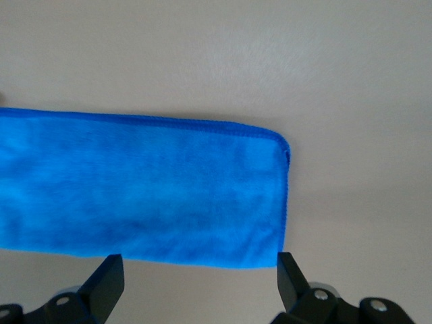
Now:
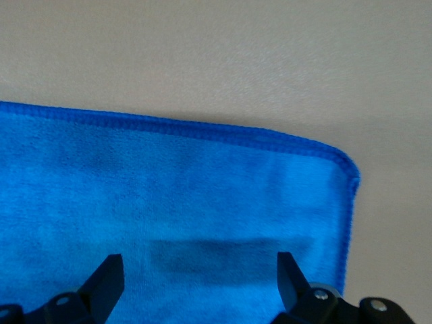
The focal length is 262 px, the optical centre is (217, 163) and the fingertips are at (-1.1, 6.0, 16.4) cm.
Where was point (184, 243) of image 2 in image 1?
[184, 196]
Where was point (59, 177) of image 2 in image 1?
[104, 157]
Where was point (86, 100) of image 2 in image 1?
[117, 107]
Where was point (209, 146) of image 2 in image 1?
[196, 134]
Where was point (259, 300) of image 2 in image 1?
[234, 231]
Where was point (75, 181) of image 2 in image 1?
[114, 159]
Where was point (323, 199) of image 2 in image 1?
[271, 165]
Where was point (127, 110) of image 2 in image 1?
[145, 113]
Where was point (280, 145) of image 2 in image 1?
[241, 131]
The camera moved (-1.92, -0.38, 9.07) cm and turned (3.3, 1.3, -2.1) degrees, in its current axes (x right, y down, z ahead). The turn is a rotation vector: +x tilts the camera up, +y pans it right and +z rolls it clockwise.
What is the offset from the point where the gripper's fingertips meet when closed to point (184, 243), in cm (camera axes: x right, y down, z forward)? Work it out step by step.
Same point in image 1: (184, 196)
Lens distortion: small
With the camera's turn undone = (184, 196) rotated by (-3.3, -1.3, 2.1) degrees = (176, 210)
Shift in y = 210 - 243 = -33 px
Pixels from centre = 210 - 163 = 47 px
Depth = (focal length * move down - pixels from centre * move ahead) / shift = (262 * (-0.38) - 47 * 9.07) / (-33) = (-99.56 - 426.29) / (-33) = -525.85 / (-33) = 15.9 cm
Right of the camera = (x - centre x) * depth / focal length = (184 - 217) * 15.9 / 262 = -2.0 cm
Down from the camera = (y - centre y) * depth / focal length = (243 - 163) * 15.9 / 262 = 4.9 cm
From the fingertips = (right, down, depth) - fingertips = (-2.0, 4.9, 15.9) - (-1.1, 6.0, 16.4) = (-0.9, -1.1, -0.5) cm
Between the fingers? maybe
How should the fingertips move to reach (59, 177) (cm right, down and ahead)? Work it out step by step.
Same point in image 1: (104, 157)
Lens distortion: small
With the camera's turn undone = (104, 157) rotated by (-3.3, -1.3, 2.1) degrees = (97, 168)
Shift in x = 97 - 59 = 38 px
Pixels from centre = 97 - 217 = -120 px
Depth = (focal length * move right - pixels from centre * move ahead) / shift = (262 * (-1.92) - (-120) * 9.07) / 38 = (-503.04 - (-1088.4)) / 38 = 585.36 / 38 = 15.4 cm
Right of the camera = (x - centre x) * depth / focal length = (59 - 217) * 15.4 / 262 = -9.3 cm
Down from the camera = (y - centre y) * depth / focal length = (177 - 163) * 15.4 / 262 = 0.8 cm
From the fingertips = (right, down, depth) - fingertips = (-9.3, 0.8, 15.4) - (-1.1, 6.0, 16.4) = (-8.2, -5.2, -1.0) cm
Between the fingers? no
